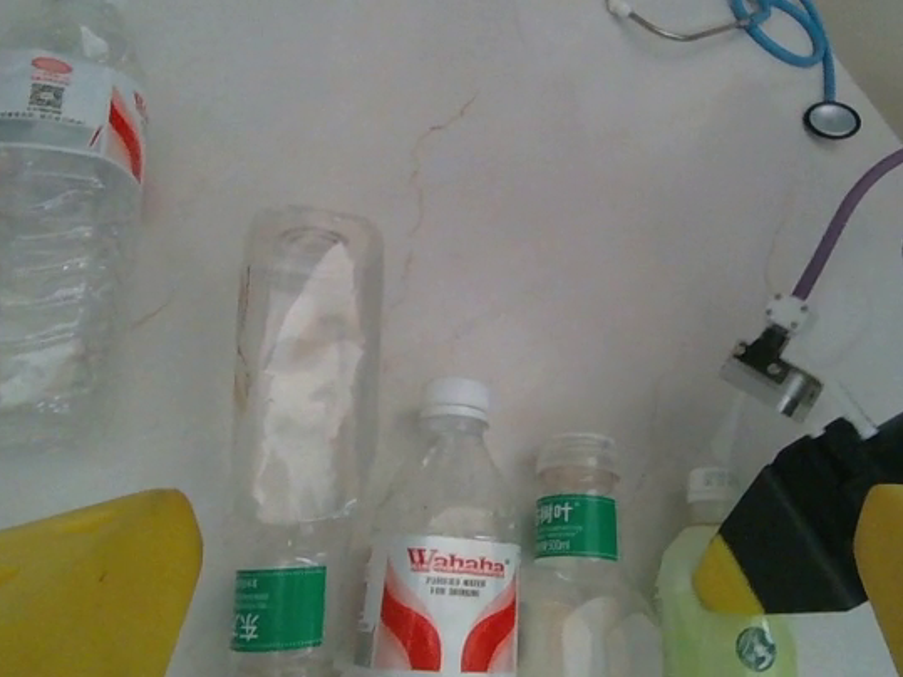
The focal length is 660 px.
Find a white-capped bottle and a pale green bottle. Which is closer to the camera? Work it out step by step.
White-capped bottle: at (441, 587), depth: about 24.6 cm
Pale green bottle: at (709, 645), depth: about 28.0 cm
Depths: 24.6 < 28.0
Closer: white-capped bottle
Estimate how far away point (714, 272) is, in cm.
45.7
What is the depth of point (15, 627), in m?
0.062
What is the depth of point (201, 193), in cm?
34.0
